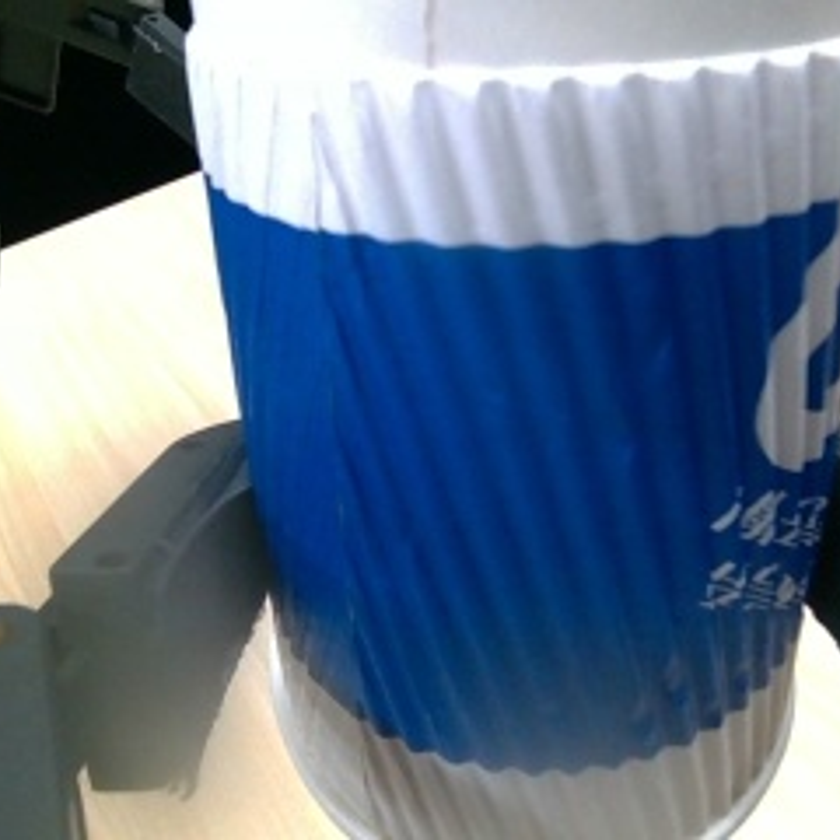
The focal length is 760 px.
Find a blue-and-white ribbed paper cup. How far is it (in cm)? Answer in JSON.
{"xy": [547, 190], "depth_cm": 4.9}
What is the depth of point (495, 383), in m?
0.055
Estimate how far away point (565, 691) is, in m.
0.067
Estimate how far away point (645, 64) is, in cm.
4.8
